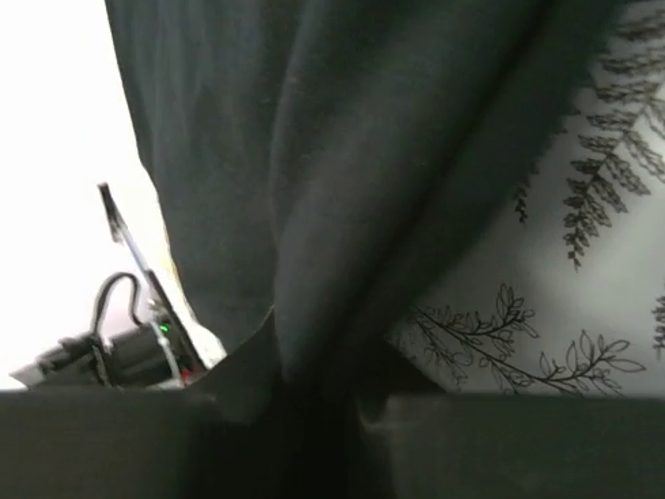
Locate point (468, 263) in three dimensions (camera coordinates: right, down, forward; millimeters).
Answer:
(30, 3, 118)

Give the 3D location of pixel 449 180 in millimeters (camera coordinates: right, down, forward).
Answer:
(19, -11, 86)

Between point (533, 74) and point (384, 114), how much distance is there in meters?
0.023

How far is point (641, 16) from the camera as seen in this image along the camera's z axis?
0.071 meters

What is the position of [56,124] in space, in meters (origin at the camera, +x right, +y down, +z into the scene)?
(-0.347, -0.157, 0.656)

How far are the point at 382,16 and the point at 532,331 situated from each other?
6.7cm

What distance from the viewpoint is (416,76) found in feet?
0.265

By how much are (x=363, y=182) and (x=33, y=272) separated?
30.39 inches

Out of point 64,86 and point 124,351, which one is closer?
point 124,351

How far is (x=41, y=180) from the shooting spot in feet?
2.228

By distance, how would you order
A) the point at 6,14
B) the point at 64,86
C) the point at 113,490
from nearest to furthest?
1. the point at 113,490
2. the point at 6,14
3. the point at 64,86

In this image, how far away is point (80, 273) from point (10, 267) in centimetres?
9.3

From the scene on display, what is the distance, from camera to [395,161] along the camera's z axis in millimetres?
84

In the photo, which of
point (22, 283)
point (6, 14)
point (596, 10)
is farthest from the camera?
point (22, 283)

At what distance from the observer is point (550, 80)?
0.256 feet

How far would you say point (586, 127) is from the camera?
0.083m

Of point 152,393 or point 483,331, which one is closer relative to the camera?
point 152,393

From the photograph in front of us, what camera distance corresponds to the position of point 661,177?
0.248 feet

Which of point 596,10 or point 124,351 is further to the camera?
point 124,351

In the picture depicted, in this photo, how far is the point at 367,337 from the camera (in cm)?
10.2

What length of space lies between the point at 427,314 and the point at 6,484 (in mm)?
116

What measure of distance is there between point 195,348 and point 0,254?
398 millimetres

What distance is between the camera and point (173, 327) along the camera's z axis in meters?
0.516
